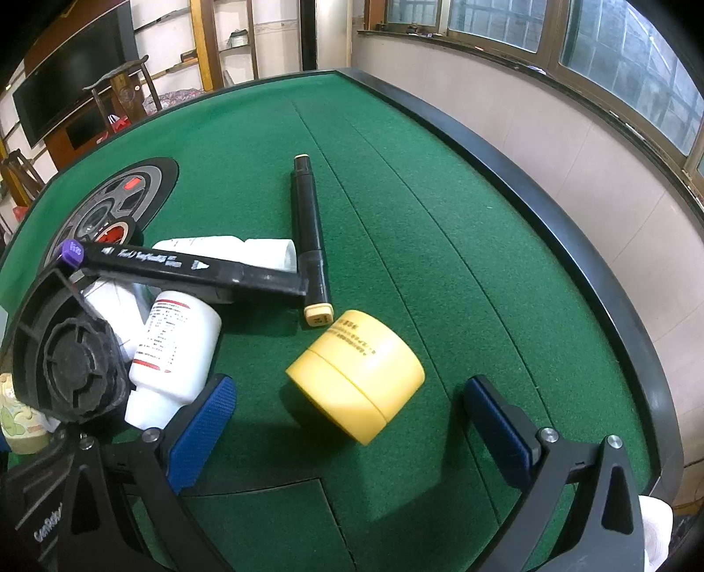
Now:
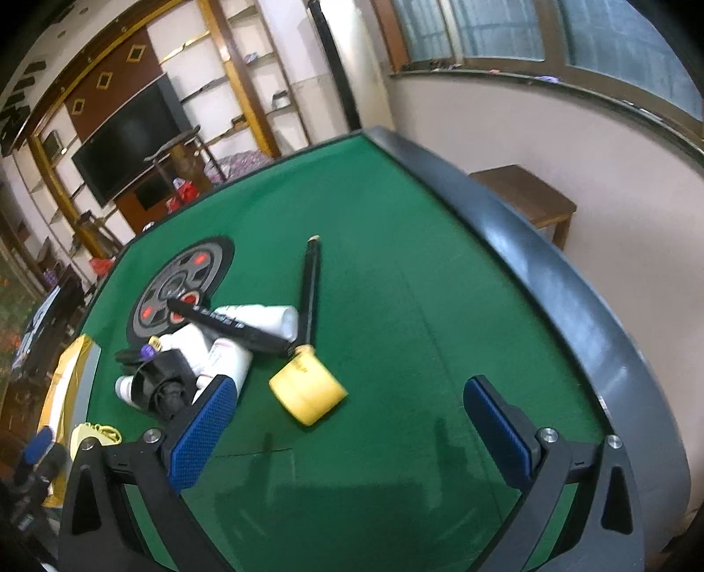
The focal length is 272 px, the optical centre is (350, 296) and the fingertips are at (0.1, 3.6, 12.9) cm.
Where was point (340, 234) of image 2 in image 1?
[335, 160]
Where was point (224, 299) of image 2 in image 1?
[165, 232]
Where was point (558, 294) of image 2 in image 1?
[590, 270]
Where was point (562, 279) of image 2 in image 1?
[589, 256]
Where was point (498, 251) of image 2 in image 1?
[533, 211]
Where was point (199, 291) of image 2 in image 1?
[128, 221]
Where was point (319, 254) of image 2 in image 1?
[312, 176]
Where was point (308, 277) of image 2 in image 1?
[304, 202]
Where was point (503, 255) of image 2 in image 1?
[539, 218]
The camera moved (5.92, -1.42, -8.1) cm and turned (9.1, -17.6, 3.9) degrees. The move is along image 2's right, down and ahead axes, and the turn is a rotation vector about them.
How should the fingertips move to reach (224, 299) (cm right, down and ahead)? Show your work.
Match in image 1: (165, 232)
Lens distortion: too large to triangulate
Estimated depth ≈ 29.1 cm
Right of the camera ≈ -14.6 cm
Down from the camera ≈ 0.4 cm
From the fingertips = (right, down, depth) - fingertips = (-14.6, 0.4, 29.1) - (0.1, 3.6, 12.9) = (-14.7, -3.2, 16.2) cm
Between the fingers? no
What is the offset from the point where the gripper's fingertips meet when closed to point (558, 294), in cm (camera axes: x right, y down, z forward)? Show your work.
Match in image 1: (590, 270)
Lens distortion: too large to triangulate
Estimated depth ≈ 16.6 cm
Right of the camera ≈ 16.3 cm
Down from the camera ≈ -0.2 cm
From the fingertips = (right, down, depth) - fingertips = (16.3, -0.2, 16.6) - (0.1, 3.6, 12.9) = (16.2, -3.8, 3.7) cm
Between the fingers? no
